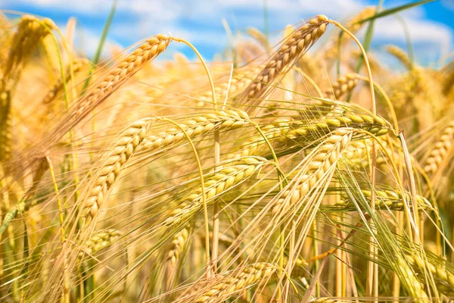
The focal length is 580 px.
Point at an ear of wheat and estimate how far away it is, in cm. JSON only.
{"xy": [387, 200], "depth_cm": 43.7}
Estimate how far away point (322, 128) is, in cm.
43.2
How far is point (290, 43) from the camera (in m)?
0.464
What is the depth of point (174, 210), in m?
0.403
